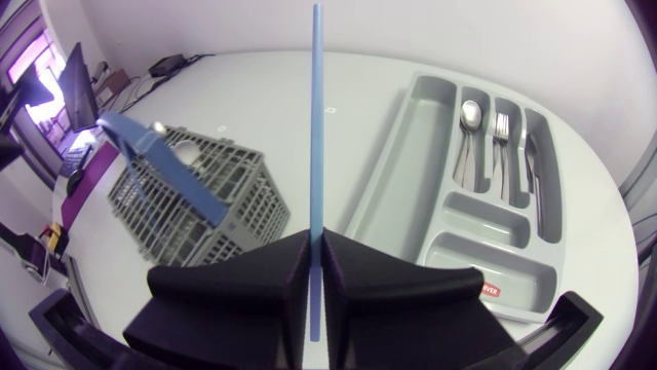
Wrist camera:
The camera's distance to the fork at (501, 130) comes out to 31.3 cm.
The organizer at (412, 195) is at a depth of 29.2 cm.
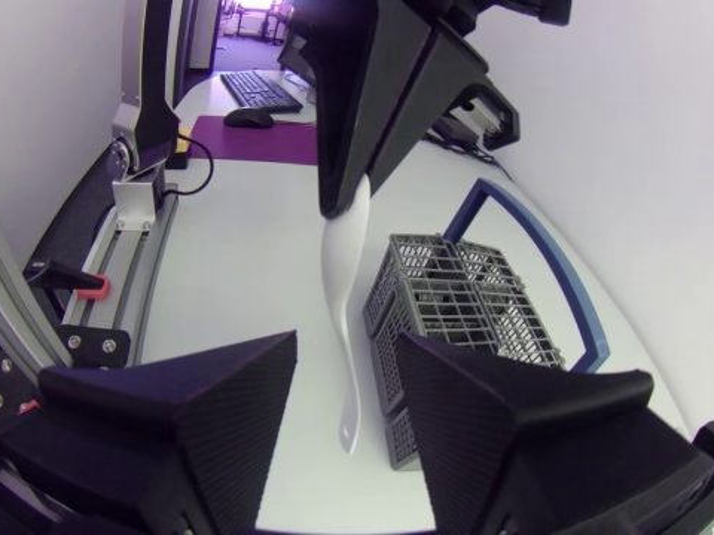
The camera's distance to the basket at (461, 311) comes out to 29.6 cm.
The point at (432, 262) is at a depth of 33.8 cm.
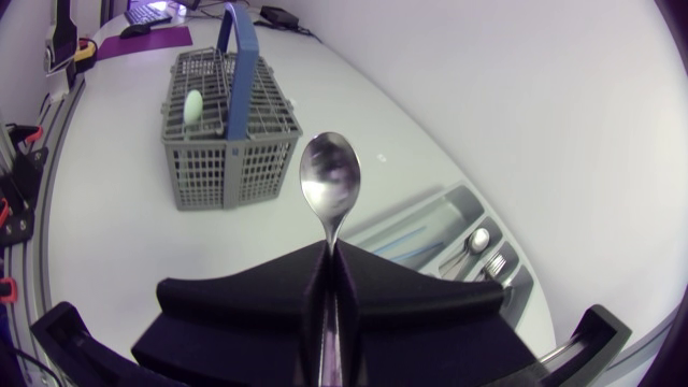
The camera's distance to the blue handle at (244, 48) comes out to 15.8 cm.
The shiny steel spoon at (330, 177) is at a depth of 10.6 cm.
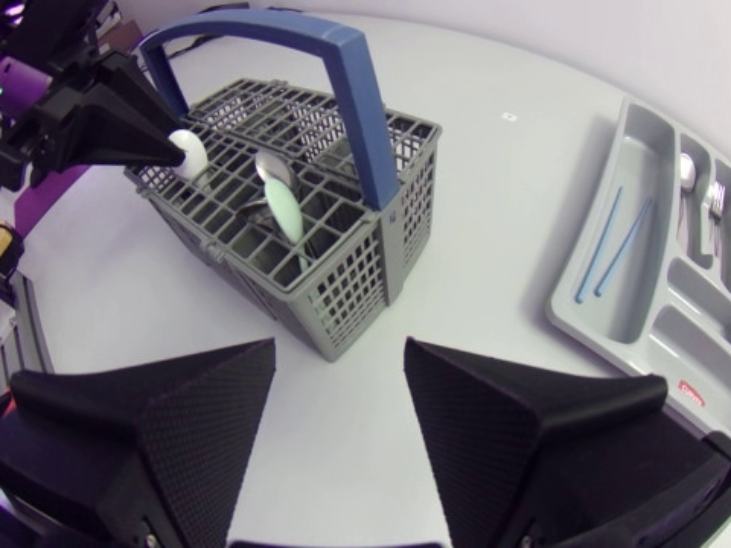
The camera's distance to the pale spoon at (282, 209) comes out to 16.4 cm.
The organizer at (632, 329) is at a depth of 21.6 cm.
